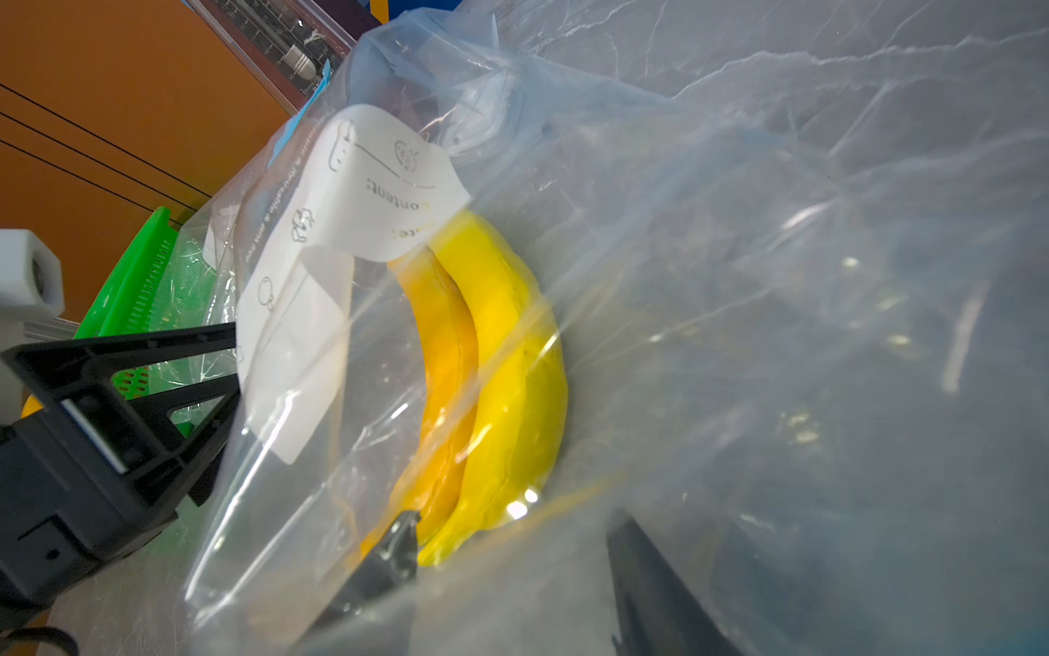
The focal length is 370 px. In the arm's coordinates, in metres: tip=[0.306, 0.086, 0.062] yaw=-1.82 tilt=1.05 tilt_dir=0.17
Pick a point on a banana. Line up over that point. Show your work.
Banana: at (493, 479)
Going straight down, the gripper lands at: (600, 526)
Offset right in the image ≈ -0.023 m
Offset up in the image ≈ 0.014 m
Image right, in the arm's axes = (cos(yaw), sin(yaw)) = (cos(-1.82), sin(-1.82)) = (-0.247, -0.969)
Image up, in the arm's axes = (-sin(yaw), cos(yaw)) = (0.969, -0.247)
Move = offset right × image right + offset up × image up = -0.023 × (-0.247, -0.969) + 0.014 × (0.969, -0.247) = (0.019, 0.019) m
Goal = tip + move = (0.306, 0.086) + (0.019, 0.019) = (0.325, 0.105) m
Length of the move = √(0.019² + 0.019²) = 0.027 m
Lined up to begin with (within 0.02 m)? 0.027 ≥ 0.02, so no
